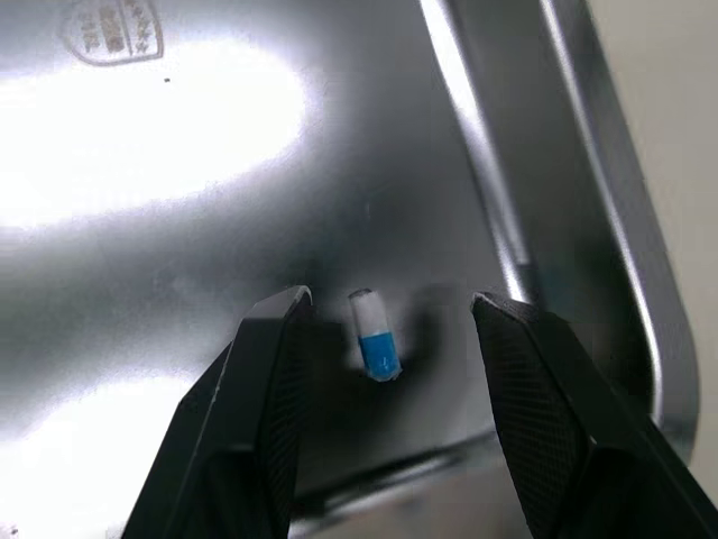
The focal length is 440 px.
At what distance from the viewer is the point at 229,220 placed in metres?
0.106

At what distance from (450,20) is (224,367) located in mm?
111

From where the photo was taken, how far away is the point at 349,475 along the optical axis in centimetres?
10.5

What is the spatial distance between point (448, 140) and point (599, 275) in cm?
5.2

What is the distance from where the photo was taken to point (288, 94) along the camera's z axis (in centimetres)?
11.2

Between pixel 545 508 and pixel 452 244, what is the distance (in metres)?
0.066

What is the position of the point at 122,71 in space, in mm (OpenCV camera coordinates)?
(-57, -49, 105)

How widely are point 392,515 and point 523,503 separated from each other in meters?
0.031

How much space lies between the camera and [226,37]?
0.362 ft

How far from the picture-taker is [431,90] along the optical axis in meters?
0.119

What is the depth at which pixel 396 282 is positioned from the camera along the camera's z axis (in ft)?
0.368

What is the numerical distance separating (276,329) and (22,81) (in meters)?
0.086

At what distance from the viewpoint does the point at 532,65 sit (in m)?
0.109

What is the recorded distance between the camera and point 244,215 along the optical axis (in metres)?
0.107

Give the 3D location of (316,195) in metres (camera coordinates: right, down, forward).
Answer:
(-0.010, -0.020, 0.110)

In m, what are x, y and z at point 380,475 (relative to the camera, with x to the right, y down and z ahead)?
(0.006, 0.049, 0.105)

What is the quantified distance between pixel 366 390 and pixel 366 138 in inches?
2.53

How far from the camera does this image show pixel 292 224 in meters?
0.109
